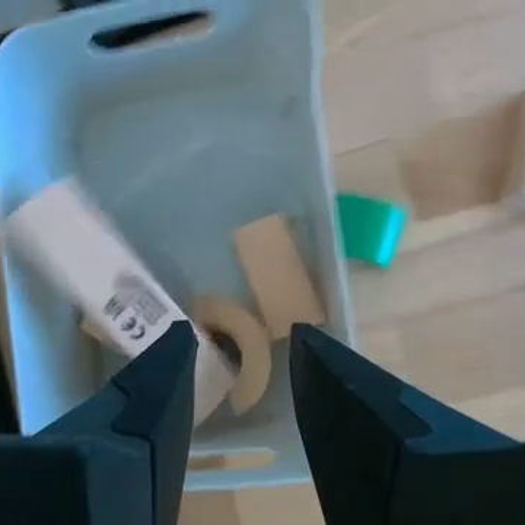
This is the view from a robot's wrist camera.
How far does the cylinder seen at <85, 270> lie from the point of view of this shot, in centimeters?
about 20.7 cm

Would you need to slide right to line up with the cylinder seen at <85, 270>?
nope

